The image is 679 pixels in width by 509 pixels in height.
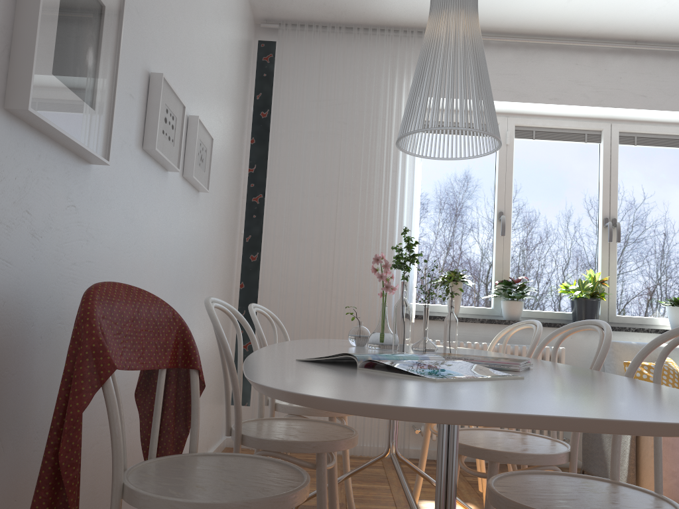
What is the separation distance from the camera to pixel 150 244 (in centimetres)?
216

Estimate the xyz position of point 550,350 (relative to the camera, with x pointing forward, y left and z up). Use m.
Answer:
(3.75, -1.34, -0.55)

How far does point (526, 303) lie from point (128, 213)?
3091mm

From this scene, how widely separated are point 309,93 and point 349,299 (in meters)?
1.42

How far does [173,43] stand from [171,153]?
0.45m

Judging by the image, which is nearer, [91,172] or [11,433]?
[11,433]

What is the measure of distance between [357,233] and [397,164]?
1.77ft

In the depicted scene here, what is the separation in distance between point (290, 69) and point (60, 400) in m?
3.27

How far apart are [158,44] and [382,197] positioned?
2079mm

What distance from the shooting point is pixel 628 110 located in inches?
162

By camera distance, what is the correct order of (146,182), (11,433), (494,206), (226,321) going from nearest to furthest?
1. (11,433)
2. (146,182)
3. (226,321)
4. (494,206)

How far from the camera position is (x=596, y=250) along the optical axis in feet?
13.9

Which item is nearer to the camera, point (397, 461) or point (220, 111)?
point (397, 461)

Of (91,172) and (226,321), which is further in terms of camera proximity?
(226,321)

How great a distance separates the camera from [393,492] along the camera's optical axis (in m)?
3.03

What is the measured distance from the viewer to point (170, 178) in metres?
2.35

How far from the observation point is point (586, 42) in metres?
4.05

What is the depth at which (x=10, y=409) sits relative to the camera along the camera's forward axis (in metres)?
1.28

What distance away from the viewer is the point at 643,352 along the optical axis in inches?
58.9

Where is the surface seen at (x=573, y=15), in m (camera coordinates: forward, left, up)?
(3.79, -1.51, 1.61)

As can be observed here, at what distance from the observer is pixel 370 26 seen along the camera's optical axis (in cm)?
403

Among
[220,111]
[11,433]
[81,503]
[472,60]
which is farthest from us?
[220,111]

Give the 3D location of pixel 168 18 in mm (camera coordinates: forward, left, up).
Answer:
(2204, 643, 925)
